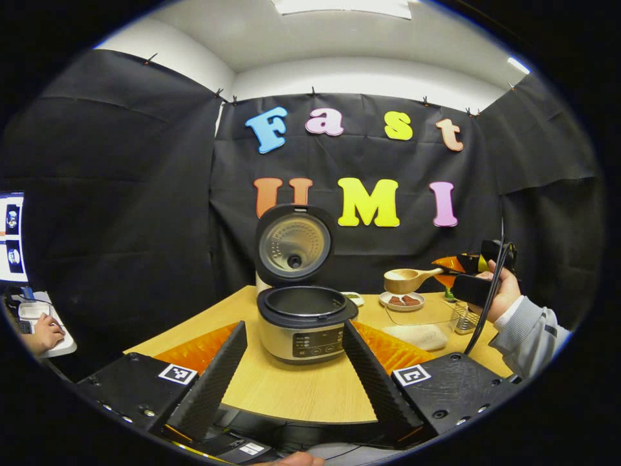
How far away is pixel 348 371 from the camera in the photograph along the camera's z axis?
13.22 inches

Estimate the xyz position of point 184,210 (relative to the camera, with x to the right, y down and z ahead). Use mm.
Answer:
(-635, -135, 901)

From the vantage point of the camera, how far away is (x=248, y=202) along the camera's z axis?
1058mm

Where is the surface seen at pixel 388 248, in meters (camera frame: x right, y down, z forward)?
(0.411, 0.093, 1.031)

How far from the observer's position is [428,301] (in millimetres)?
722

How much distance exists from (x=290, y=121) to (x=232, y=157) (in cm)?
41.8

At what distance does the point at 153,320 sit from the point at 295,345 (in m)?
0.823

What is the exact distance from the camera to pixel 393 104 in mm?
1012

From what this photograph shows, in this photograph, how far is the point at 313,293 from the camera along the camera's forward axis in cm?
52.3

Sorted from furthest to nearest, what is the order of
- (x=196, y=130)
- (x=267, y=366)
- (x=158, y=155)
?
(x=196, y=130) → (x=158, y=155) → (x=267, y=366)

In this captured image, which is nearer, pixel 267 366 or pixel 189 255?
pixel 267 366

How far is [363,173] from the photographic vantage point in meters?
1.035

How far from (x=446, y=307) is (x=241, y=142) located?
1392 millimetres

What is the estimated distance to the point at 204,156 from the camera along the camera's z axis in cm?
98.4

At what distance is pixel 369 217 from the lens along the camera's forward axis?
1036mm

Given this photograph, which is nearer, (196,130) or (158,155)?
(158,155)

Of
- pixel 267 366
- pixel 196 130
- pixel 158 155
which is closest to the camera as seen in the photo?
pixel 267 366

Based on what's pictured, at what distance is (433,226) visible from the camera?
0.992 meters

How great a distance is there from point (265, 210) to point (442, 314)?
0.973 metres

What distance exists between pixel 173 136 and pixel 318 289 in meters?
1.045

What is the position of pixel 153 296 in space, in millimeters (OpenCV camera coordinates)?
(-729, 335, 712)

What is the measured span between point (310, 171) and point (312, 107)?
0.497 m

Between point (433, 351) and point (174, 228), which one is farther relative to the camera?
point (174, 228)
